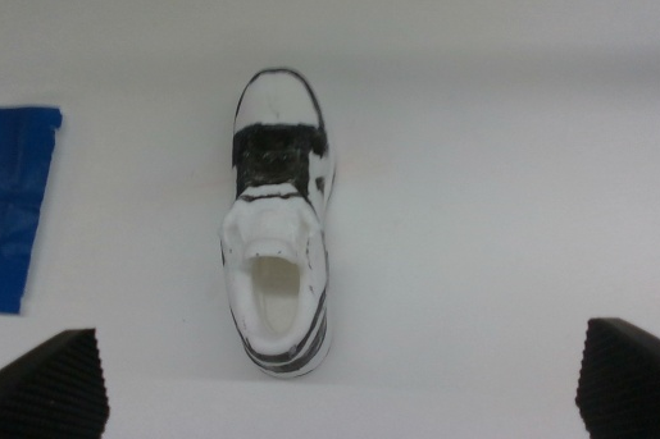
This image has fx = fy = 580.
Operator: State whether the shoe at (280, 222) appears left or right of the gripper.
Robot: left
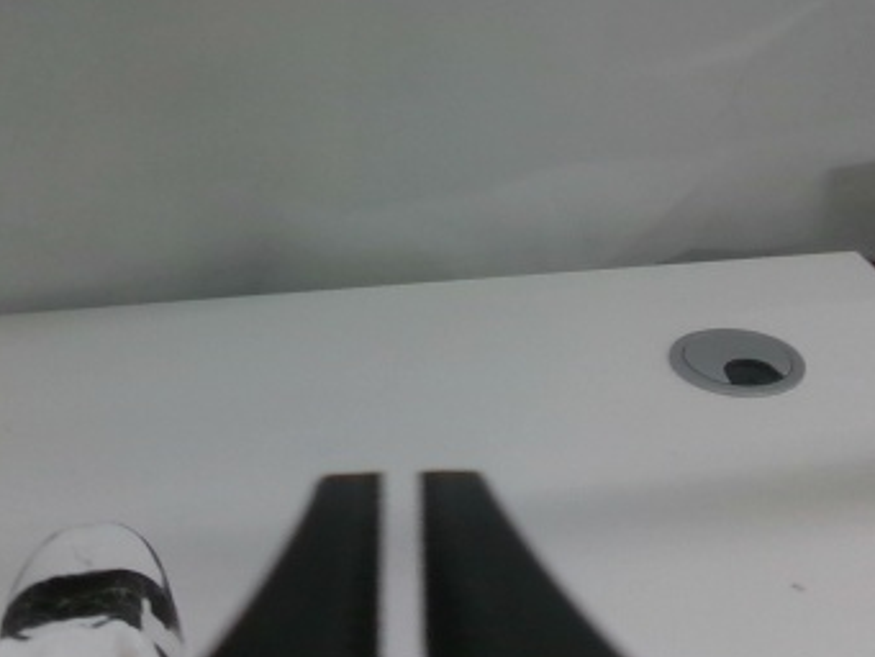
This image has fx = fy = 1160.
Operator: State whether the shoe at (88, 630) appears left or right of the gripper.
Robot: left
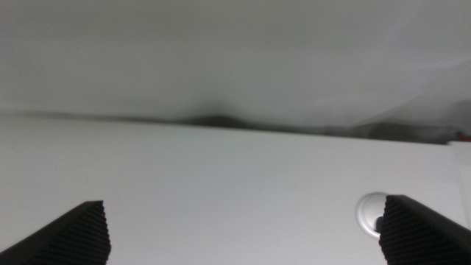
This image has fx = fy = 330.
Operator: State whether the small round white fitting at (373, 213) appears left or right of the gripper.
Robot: right
